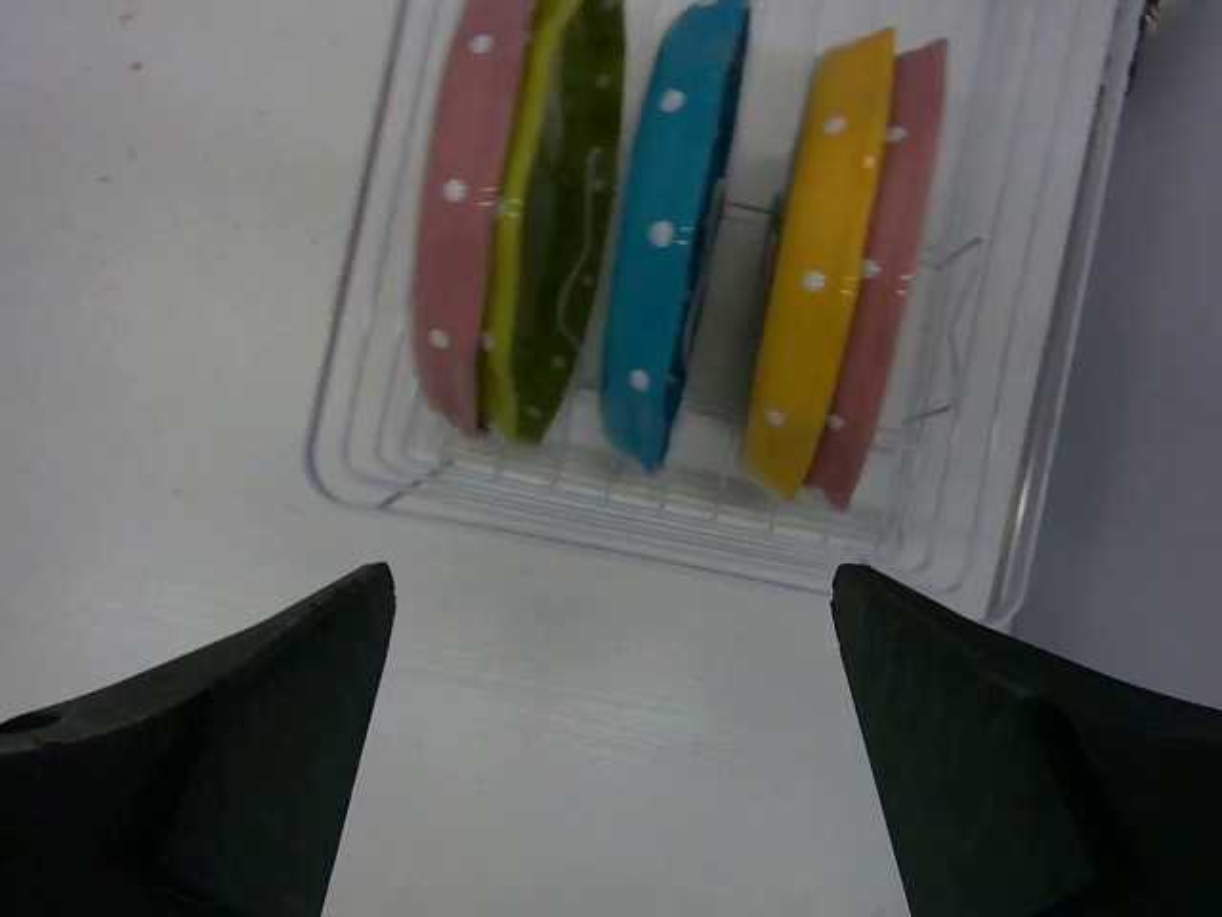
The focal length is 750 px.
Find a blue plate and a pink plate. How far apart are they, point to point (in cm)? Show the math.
Blue plate: pixel (684, 132), depth ≈ 22.1 cm
Pink plate: pixel (478, 104), depth ≈ 21.4 cm
Offset in the image plane ≈ 6.0 cm
Depth offset = 22.1 - 21.4 = 0.7 cm
Total distance = sqrt(offset in the image plane^2 + depth offset^2) = sqrt(6.0^2 + 0.7^2) = 6.0 cm
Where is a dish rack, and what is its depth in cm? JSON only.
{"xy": [944, 514], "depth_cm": 43.0}
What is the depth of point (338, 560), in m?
0.409
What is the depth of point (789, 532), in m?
0.424
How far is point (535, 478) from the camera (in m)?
0.414
